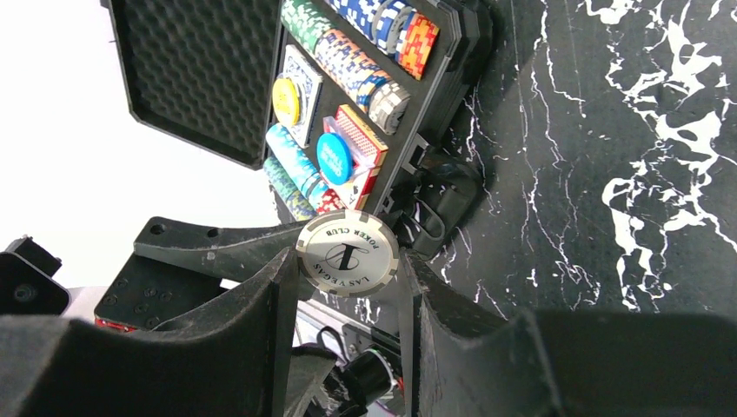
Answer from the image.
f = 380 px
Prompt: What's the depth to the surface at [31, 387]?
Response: around 3.0 cm

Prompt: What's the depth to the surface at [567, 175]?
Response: around 26.4 cm

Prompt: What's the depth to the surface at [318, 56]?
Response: around 33.5 cm

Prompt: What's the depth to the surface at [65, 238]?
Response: around 55.4 cm

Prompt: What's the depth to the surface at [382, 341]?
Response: around 53.9 cm

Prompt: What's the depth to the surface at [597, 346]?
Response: around 3.2 cm

